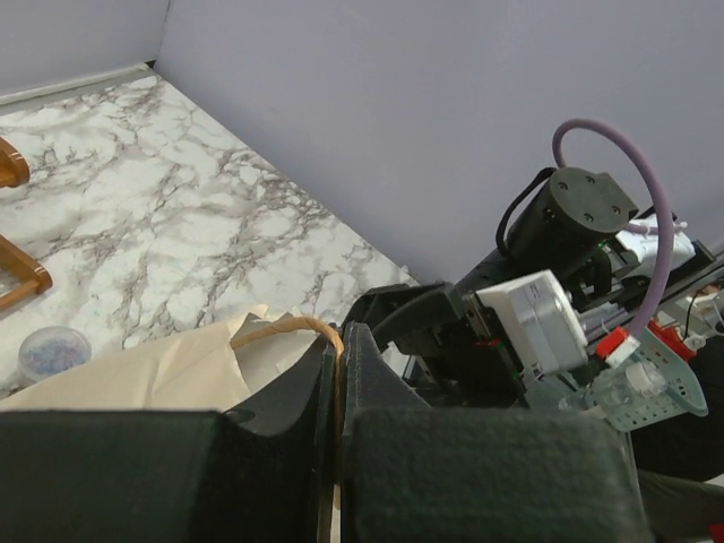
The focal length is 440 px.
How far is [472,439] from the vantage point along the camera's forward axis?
32mm

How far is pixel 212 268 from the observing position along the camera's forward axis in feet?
2.161

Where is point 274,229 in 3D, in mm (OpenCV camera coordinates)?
(-162, -85, 784)

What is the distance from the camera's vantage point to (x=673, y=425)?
111.0 centimetres

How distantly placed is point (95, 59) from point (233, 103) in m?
0.243

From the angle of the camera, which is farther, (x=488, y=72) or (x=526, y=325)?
(x=488, y=72)

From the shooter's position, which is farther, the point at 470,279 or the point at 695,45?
the point at 695,45

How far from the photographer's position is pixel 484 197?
0.833 meters

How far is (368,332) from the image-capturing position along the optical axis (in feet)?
0.439

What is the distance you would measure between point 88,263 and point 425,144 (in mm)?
576

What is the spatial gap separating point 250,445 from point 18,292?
0.553 m

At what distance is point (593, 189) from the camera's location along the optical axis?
0.294 metres

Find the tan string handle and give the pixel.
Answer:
[283, 326]

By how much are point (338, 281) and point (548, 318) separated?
23.08 inches

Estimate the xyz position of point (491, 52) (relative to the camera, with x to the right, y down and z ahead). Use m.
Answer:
(0.200, -0.359, 0.704)

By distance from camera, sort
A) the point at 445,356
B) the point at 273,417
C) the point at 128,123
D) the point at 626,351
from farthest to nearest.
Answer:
the point at 128,123, the point at 445,356, the point at 626,351, the point at 273,417

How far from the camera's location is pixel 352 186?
0.908 metres

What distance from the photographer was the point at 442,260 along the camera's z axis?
933 millimetres
